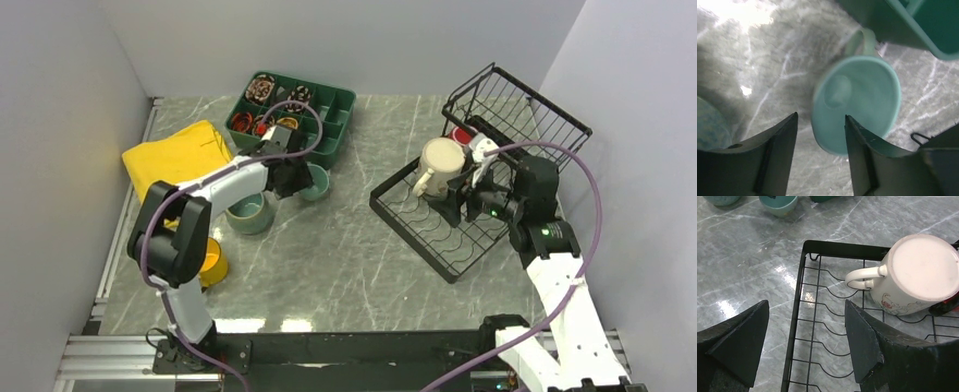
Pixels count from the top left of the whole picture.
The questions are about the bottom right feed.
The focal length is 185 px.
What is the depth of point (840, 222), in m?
0.440
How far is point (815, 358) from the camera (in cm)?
34.2
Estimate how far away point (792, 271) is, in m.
0.404
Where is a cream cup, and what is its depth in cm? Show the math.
Pixel: (921, 276)
Edge pixels: (889, 249), (928, 307)
Size in pixels = √((928 - 889)² + (307 - 249)²) = 70 px
Actual size ≈ 9.7 cm
Depth = focal length · actual size / size in pixels = 185 · 9.7 / 70 = 25.6 cm
